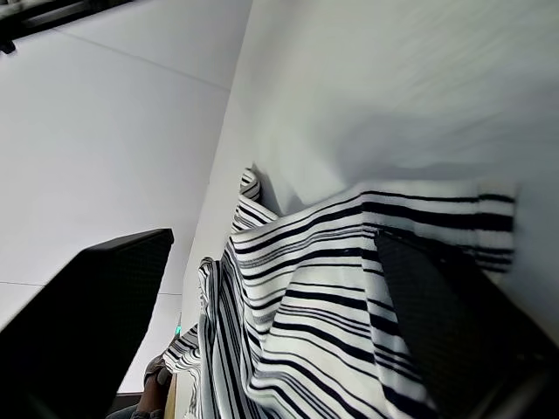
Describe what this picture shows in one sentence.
A rumpled black-and-white striped cloth lies on a pale surface, seen between two dark gripper fingers.
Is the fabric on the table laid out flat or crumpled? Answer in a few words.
Crumpled
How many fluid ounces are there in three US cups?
Three US cups equal 24 US fluid ounces.
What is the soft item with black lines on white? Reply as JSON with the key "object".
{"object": "striped cloth"}
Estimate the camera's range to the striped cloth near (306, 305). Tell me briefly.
In camera coordinates, the striped cloth near (306, 305) has a depth of 13.8 centimeters.
